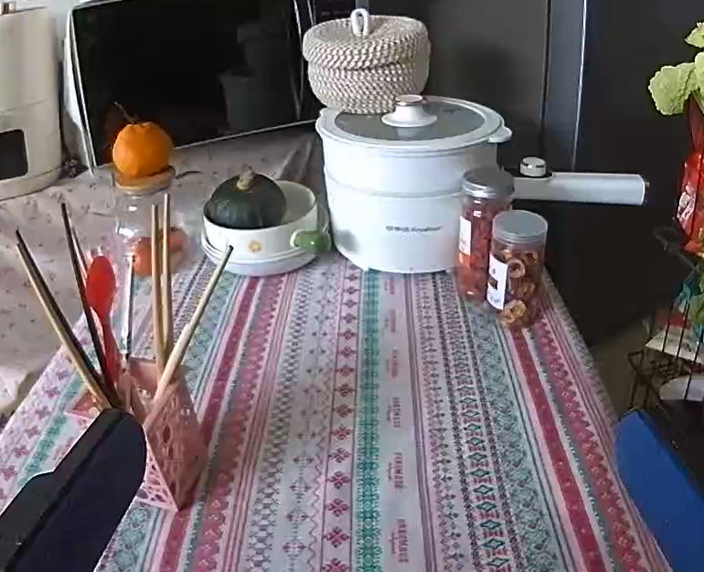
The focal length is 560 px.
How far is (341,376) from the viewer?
563 millimetres

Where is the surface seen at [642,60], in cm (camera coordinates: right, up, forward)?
(44.9, 34.7, 74.2)

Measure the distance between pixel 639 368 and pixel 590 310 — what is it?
298 mm

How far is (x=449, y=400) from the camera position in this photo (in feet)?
1.717

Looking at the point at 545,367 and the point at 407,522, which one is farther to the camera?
the point at 545,367

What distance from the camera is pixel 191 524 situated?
409 mm

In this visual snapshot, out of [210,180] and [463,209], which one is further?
[210,180]

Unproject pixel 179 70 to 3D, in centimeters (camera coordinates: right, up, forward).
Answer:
(-25.9, 31.4, 76.4)

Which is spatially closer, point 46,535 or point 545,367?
point 46,535

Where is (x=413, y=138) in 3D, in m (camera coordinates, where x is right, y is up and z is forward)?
(0.072, 0.173, 0.643)

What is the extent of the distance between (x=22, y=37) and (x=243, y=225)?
0.472 meters

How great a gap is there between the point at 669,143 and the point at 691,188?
1.363ft

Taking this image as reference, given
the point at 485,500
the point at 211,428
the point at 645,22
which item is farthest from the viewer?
the point at 645,22

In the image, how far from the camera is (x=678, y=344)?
0.589m

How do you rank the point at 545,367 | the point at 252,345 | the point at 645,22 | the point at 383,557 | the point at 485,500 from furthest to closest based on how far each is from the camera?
the point at 645,22 > the point at 252,345 > the point at 545,367 > the point at 485,500 > the point at 383,557

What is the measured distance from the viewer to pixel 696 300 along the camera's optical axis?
394 mm

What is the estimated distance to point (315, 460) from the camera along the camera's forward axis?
0.469m

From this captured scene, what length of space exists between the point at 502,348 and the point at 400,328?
115mm

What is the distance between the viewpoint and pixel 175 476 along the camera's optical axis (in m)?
0.418

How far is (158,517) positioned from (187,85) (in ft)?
2.027

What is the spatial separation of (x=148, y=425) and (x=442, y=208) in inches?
16.28

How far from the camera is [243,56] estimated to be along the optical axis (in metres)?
0.801

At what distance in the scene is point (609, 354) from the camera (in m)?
0.995
